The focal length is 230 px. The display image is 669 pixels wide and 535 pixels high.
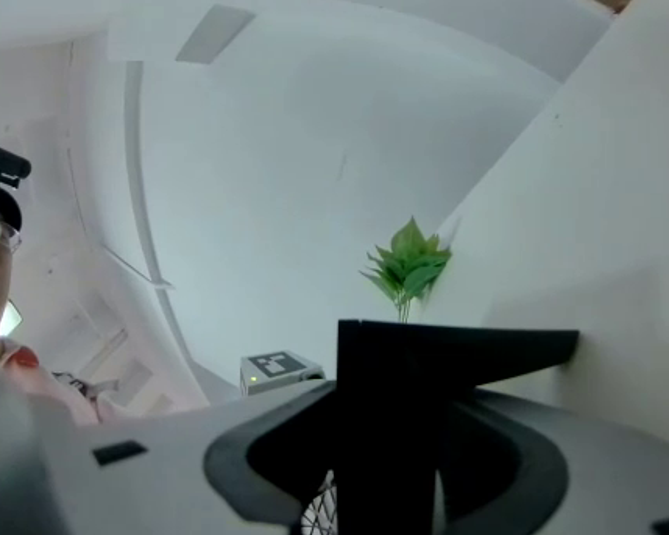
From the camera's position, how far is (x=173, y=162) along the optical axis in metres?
0.896

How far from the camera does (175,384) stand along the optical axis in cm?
275.0

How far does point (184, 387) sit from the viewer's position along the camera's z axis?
8.523 ft

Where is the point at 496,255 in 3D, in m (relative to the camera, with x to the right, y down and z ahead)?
(0.159, -0.012, 0.197)

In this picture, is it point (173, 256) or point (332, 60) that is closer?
point (332, 60)

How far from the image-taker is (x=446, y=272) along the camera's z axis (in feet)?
1.074

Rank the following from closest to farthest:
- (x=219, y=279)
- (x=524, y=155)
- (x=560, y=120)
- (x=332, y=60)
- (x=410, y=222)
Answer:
(x=560, y=120), (x=524, y=155), (x=410, y=222), (x=332, y=60), (x=219, y=279)

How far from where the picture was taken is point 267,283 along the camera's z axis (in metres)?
1.033

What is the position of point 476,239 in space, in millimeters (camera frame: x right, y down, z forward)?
(177, -36, 259)

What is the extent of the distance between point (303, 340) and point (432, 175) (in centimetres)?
95.4

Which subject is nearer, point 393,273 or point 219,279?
point 393,273

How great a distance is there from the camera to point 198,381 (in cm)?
223.5

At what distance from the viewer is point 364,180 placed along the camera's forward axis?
644mm

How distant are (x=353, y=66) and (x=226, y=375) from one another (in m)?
2.216

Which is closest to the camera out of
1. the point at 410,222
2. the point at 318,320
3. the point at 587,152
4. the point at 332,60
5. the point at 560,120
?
the point at 587,152

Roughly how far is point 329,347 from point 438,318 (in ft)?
2.925

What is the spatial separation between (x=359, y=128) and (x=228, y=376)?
210.3cm

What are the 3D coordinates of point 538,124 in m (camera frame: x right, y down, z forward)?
(0.210, -0.157, 0.166)

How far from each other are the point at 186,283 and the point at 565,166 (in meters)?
1.605

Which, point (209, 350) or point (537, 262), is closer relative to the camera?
point (537, 262)

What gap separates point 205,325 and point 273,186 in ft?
3.893

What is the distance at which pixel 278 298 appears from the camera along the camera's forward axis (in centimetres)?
106.2

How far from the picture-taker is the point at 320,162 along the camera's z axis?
66.9 cm
